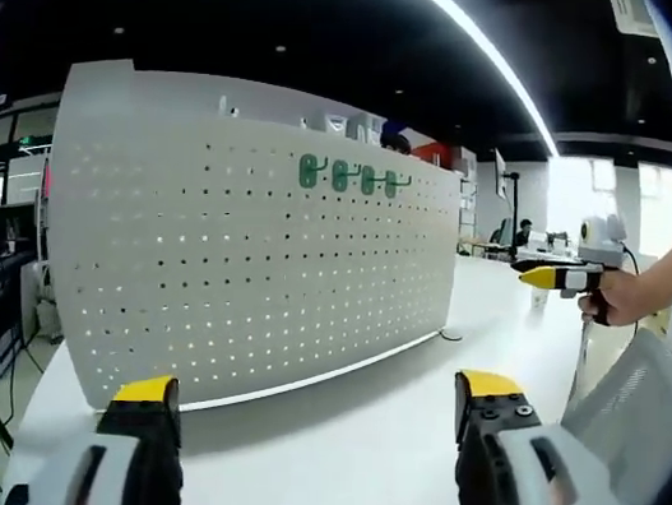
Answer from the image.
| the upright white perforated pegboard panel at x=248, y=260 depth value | 309 mm |
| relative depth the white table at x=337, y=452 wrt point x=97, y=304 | 47 mm |
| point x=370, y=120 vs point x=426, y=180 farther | Point x=370, y=120 |
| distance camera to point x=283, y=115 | 2841 mm |
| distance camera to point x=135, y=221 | 224 mm |
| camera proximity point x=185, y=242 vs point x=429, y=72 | Point x=185, y=242 |
